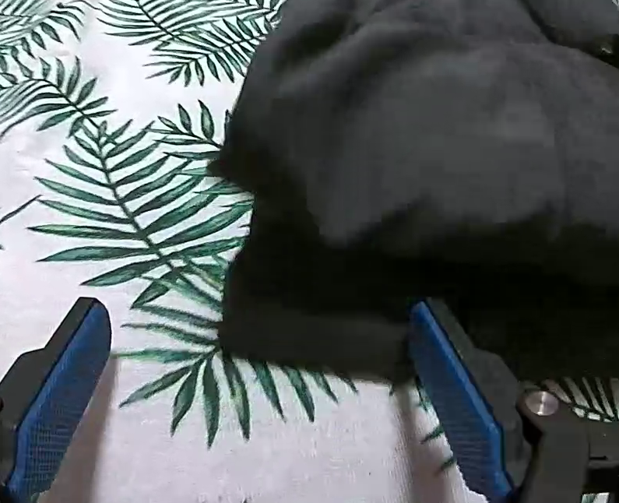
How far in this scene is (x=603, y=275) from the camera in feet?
0.388

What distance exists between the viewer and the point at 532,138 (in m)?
0.107

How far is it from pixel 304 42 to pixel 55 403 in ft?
0.339

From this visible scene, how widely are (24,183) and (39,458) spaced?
0.130 m

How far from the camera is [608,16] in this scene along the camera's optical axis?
0.610 ft

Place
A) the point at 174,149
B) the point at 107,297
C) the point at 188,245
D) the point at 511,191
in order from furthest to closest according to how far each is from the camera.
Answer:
the point at 174,149
the point at 188,245
the point at 107,297
the point at 511,191

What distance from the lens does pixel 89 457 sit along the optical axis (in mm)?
102

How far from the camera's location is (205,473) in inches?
4.21

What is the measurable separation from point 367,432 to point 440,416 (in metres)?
0.027

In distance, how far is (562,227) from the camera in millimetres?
106

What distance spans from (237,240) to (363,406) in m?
0.072

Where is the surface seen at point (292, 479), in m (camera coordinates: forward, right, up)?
(0.111, -0.003, -0.057)

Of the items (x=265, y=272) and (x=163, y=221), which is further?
(x=163, y=221)

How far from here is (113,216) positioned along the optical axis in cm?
16.1

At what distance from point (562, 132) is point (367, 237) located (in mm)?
58

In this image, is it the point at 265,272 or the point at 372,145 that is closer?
the point at 372,145

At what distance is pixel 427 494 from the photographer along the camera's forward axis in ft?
0.379

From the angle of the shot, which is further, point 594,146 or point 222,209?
point 222,209

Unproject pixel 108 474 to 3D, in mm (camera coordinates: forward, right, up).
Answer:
(101, -46, -56)

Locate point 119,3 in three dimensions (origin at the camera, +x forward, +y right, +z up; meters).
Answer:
(0.279, -0.128, 0.168)

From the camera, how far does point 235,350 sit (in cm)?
13.0

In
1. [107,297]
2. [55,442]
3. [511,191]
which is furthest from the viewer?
[107,297]

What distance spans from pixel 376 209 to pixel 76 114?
0.160m
